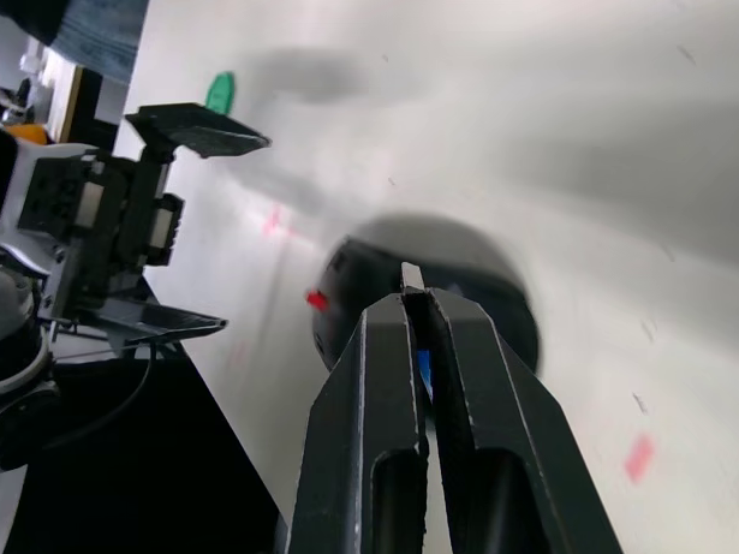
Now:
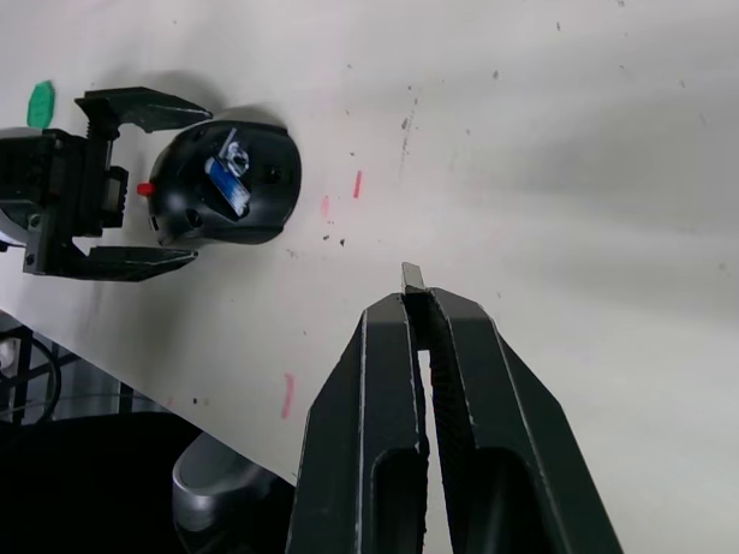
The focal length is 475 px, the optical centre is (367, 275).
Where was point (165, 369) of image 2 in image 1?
[293, 479]
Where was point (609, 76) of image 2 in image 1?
out of view
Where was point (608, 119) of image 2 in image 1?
out of view
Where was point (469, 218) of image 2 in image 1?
out of view
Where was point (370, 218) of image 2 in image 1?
[639, 503]
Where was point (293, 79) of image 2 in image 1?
[550, 212]
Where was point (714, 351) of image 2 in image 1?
out of view
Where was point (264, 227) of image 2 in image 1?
hidden
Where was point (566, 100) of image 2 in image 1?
out of view
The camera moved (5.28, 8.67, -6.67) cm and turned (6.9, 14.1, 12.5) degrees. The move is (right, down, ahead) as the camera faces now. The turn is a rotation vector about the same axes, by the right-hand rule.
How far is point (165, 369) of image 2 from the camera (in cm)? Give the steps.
Match in image 1: (293, 479)
Lens distortion: small
With the camera's turn undone = (293, 479) rotated by (-6.9, -14.1, -12.5) degrees = (218, 593)
Parallax in y = 593 - 369 = 224 px
Pixels from centre = 593 - 275 = 318 px
Depth = (focal length * move down - pixels from centre * move ahead) / parallax = (475 * 8.67 - 318 * (-6.67)) / 224 = (4118.25 - (-2121.06)) / 224 = 6239.31 / 224 = 27.9 cm
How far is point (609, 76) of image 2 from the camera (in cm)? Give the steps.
Match in image 1: out of view, so can't triangulate
Estimated depth ≈ 14.7 cm
